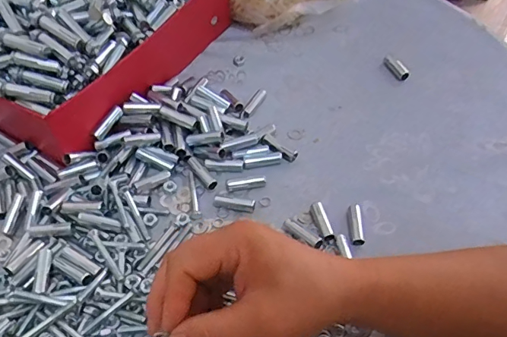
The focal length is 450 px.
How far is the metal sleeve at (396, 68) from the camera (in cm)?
53.7
